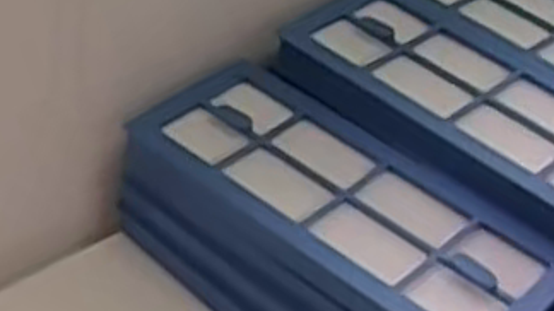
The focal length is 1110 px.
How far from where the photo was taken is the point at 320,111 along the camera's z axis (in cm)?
56.1

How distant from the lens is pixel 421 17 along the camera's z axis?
0.610 m

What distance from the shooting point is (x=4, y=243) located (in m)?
0.543

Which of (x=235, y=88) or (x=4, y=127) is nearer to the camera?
(x=4, y=127)

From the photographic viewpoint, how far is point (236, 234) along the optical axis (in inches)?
20.38

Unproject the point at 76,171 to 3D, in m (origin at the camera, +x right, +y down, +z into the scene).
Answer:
(-0.100, 0.008, 0.550)

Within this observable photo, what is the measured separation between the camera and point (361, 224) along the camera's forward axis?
19.96 inches

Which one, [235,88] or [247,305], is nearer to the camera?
[247,305]

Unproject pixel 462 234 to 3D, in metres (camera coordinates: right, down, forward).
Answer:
(0.086, 0.037, 0.516)

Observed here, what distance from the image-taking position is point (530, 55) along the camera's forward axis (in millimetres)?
590

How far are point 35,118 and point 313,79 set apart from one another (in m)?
0.144

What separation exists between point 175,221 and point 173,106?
59mm

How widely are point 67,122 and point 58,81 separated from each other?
2.5 cm

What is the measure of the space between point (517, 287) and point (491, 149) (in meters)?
0.070

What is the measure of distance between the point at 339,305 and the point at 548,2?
0.867ft

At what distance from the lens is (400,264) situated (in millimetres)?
497

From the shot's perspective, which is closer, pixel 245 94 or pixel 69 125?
pixel 69 125

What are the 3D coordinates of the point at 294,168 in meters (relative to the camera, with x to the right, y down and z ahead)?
(0.009, 0.006, 0.538)

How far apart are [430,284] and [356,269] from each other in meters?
0.034

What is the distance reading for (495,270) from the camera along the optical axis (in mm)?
501

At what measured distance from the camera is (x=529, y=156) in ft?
1.740
